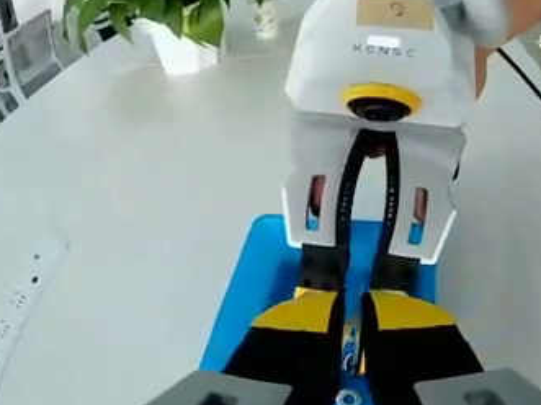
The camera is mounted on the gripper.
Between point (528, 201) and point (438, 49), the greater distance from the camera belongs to point (528, 201).
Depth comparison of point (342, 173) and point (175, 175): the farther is point (175, 175).
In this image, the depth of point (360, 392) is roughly 0.187 metres.
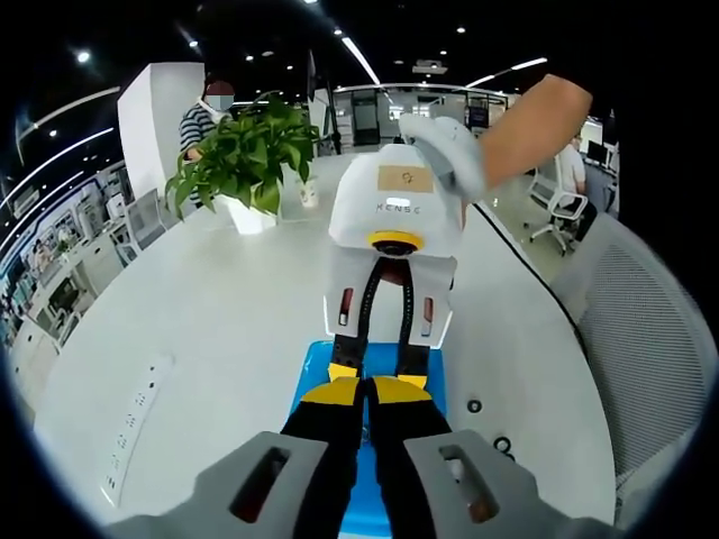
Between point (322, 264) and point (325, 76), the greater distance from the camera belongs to point (325, 76).
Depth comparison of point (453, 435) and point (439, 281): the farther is point (439, 281).
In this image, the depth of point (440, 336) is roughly 0.152 metres.
